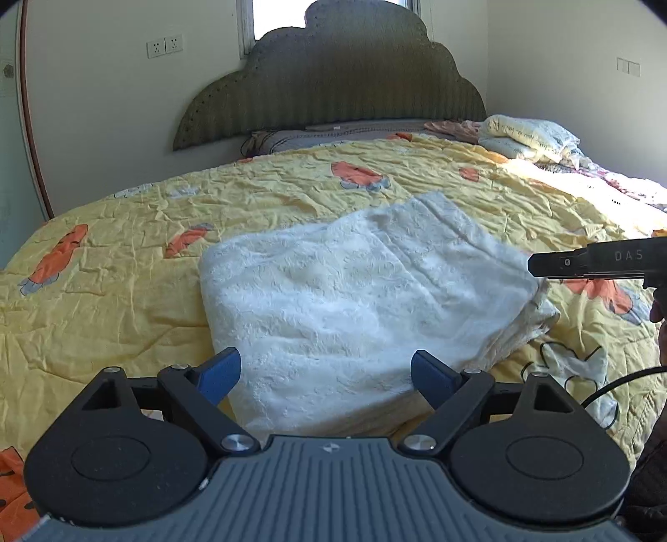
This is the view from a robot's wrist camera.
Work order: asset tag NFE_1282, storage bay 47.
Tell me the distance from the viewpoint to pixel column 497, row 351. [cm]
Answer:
19.0 cm
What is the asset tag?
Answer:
The asset tag is NFE_1282.
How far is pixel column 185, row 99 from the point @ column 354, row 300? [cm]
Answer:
143.7 cm
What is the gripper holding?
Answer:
The gripper doesn't appear to be holding anything.
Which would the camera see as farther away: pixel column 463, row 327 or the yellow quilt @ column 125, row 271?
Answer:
The yellow quilt @ column 125, row 271
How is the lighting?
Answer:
Daylight, with a bright window and a sunlit patch on the right.
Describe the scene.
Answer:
A bedroom with a large bed covered in a yellow quilt with orange cartoon-like prints, and a folded white cloth lying on top. A dark scalloped headboard stands against a pale wall beneath a window, with folded bedding near the far corner. A black and grey gripper with blue tips is in the foreground, and part of another dark device shows at the right edge.
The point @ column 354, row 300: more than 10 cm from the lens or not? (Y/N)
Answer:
Y
